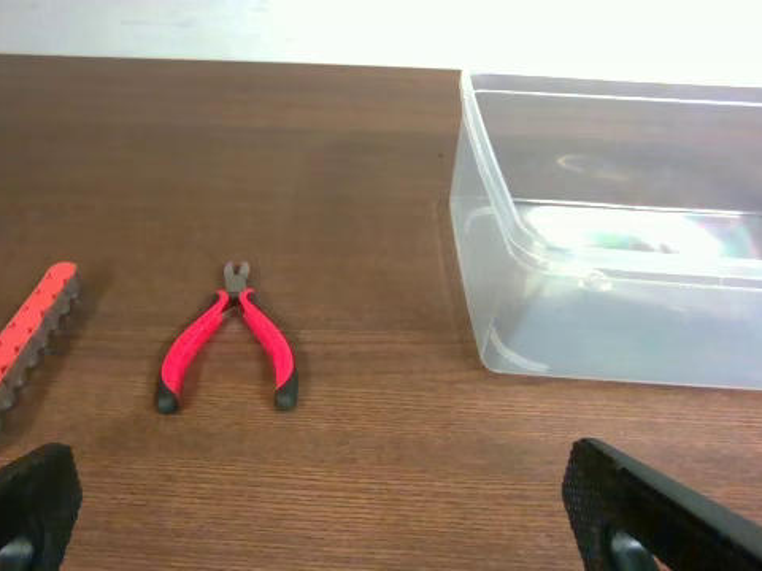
Operator: How far does the camera sit from the container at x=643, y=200?
Robot: 39.6 centimetres
Operator: Is the container leftward or rightward of the gripper?
Robot: Right
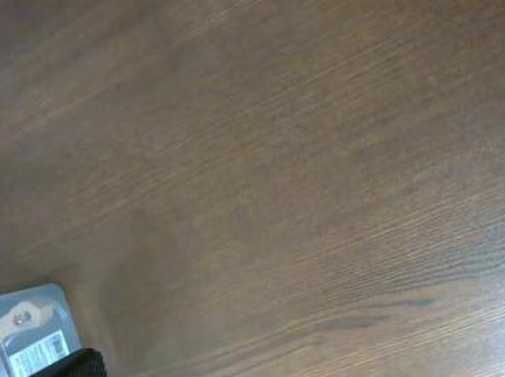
Operator: How far does the camera sit from the white label?
Robot: 36.8 centimetres
Operator: Is the white label leftward or rightward of the gripper?
Robot: Left
